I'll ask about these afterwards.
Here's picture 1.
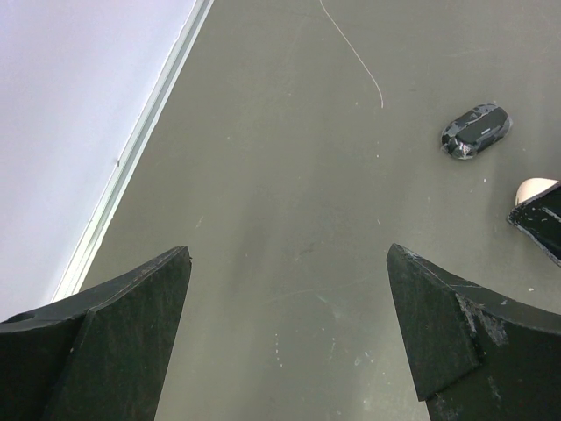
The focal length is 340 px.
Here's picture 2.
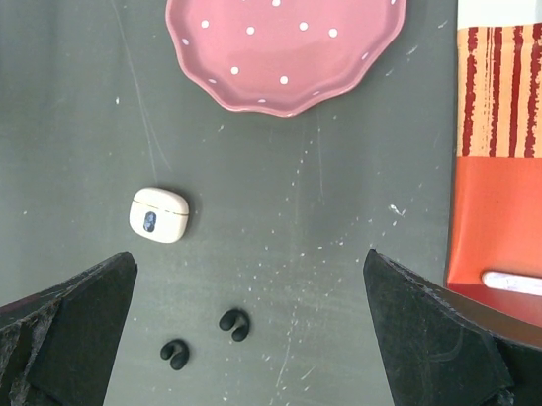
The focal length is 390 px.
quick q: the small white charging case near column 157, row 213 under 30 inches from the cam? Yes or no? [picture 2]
yes
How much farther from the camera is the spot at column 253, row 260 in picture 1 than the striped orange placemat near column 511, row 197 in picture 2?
2.2 inches
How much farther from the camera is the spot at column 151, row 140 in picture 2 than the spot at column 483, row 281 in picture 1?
2.0 inches
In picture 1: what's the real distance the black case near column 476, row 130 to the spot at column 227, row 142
9.7 inches
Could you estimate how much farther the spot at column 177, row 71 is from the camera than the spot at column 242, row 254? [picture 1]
2.6 inches
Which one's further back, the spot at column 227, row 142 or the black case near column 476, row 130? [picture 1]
the spot at column 227, row 142
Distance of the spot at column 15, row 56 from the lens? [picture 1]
10.6 inches
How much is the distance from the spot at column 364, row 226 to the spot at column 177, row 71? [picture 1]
11.0 inches
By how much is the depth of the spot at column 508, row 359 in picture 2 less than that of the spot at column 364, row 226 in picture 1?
10.4 inches
